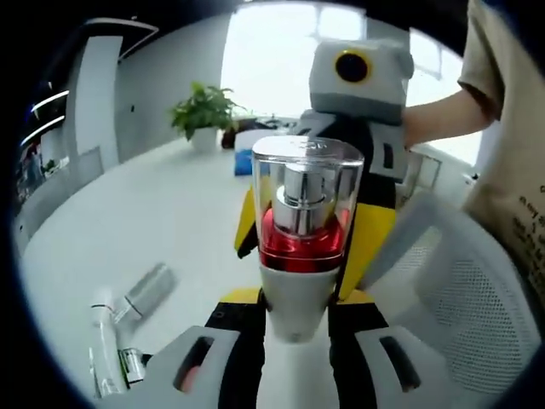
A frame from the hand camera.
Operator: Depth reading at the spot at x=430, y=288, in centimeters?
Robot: 20.7
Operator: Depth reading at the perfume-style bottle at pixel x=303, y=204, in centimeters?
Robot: 6.1
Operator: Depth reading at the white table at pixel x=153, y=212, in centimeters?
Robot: 34.0
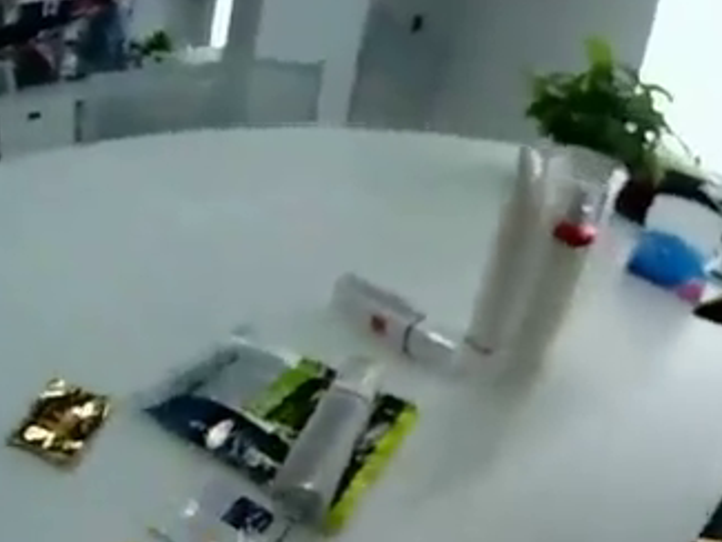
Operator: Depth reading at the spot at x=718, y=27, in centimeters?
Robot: 156.6
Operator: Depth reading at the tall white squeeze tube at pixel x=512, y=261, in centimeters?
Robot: 30.2
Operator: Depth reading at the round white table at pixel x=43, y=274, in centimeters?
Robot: 41.0
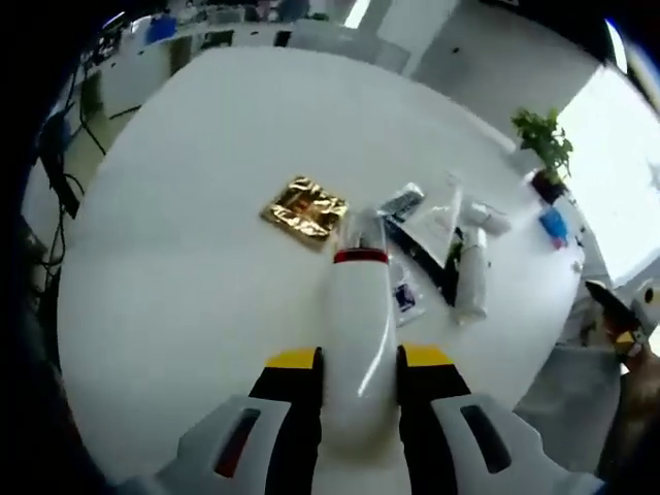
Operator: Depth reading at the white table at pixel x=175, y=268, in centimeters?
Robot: 12.7
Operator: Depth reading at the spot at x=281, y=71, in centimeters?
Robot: 35.9
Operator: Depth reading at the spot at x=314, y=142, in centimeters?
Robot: 24.9
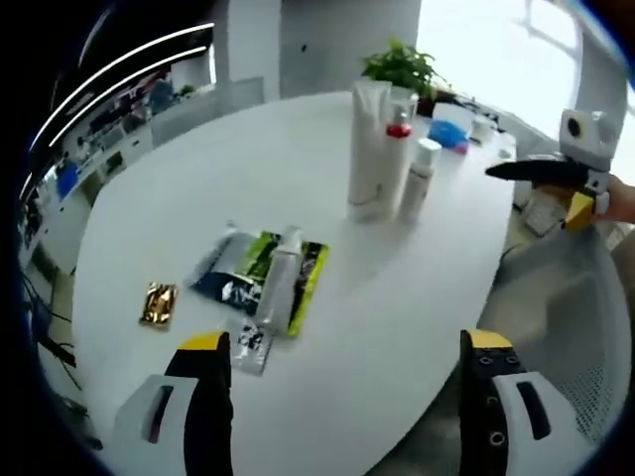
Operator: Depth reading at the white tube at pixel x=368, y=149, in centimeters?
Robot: 21.0
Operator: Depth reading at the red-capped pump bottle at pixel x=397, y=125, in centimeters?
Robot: 22.1
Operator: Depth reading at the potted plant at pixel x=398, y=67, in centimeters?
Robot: 62.7
